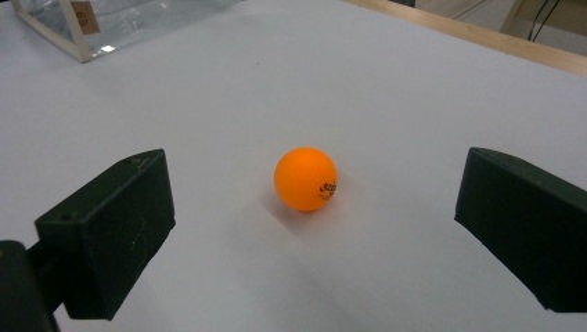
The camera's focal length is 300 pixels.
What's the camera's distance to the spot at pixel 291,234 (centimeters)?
Close to 18.9 cm.
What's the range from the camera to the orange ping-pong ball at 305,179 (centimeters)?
Estimated at 17.7 cm.
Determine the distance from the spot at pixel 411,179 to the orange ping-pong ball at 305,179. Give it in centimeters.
~8.8 cm
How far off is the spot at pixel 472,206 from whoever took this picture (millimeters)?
The depth is 85 mm.
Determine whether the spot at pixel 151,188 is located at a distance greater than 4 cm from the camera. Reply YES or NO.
YES
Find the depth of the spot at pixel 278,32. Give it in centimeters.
The depth is 37.6 cm.
